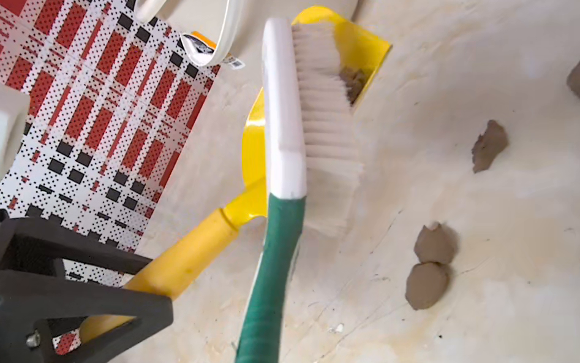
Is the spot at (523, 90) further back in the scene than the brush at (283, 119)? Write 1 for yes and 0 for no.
1
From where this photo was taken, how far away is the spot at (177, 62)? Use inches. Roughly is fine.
30
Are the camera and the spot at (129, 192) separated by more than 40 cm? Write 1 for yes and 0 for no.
1
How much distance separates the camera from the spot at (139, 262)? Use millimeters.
214
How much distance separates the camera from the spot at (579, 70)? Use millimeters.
253
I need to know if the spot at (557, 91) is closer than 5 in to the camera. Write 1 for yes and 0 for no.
0
